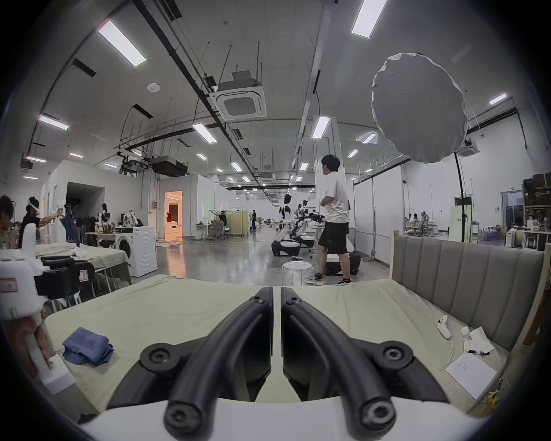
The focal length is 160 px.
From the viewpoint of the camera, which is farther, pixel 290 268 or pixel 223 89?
pixel 223 89

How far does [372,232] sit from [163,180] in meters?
9.212

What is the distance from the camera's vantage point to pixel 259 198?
8.672 metres

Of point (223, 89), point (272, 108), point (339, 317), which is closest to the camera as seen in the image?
point (339, 317)

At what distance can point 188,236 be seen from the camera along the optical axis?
23.340 ft

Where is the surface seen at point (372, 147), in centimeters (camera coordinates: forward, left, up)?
(755.6, -541.8, 409.8)

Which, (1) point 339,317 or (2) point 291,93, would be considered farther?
(2) point 291,93

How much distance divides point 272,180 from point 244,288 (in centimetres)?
866.5

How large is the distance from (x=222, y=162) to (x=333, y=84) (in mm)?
6987

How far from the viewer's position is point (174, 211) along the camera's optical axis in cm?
731.1

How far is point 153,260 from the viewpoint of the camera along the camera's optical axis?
8.127ft

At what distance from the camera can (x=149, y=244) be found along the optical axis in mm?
2392

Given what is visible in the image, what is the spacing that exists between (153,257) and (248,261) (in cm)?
207.8

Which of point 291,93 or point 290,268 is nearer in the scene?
point 290,268

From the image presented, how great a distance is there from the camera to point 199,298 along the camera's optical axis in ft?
2.849

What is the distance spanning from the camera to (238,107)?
2871 mm

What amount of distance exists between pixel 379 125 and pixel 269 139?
7623mm

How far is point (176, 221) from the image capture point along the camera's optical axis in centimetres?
730.8

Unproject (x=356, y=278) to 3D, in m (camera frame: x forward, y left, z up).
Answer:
(2.303, -1.299, -0.917)

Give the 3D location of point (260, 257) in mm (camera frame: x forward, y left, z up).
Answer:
(4069, 373, -941)

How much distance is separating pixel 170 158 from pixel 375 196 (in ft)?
24.330

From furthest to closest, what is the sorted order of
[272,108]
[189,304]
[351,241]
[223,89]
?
1. [272,108]
2. [351,241]
3. [223,89]
4. [189,304]

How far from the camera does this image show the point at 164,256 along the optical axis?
12.180 ft
